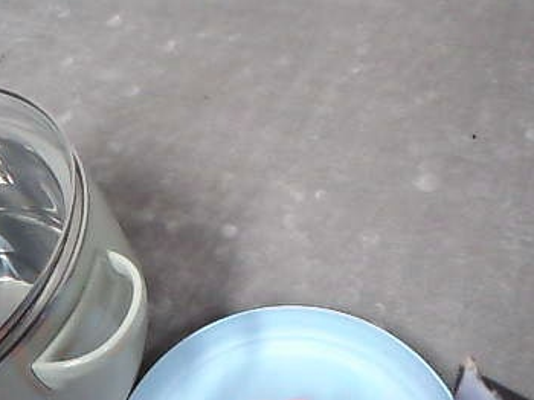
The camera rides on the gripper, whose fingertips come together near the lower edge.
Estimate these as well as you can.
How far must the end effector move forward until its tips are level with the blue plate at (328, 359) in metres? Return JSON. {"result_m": 0.250}
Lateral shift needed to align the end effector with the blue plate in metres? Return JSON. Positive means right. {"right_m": 0.069}
